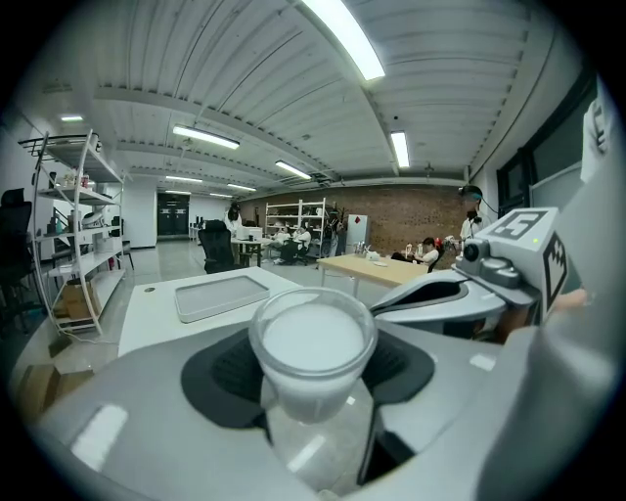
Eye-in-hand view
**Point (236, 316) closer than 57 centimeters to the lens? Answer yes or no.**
yes

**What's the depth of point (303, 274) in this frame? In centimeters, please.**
254.0 centimeters

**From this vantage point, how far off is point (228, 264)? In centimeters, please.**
153.9 centimeters

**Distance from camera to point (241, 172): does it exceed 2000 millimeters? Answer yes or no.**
yes

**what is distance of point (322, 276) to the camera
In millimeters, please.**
1150 millimeters

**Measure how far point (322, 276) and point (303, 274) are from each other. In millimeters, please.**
1426 millimeters

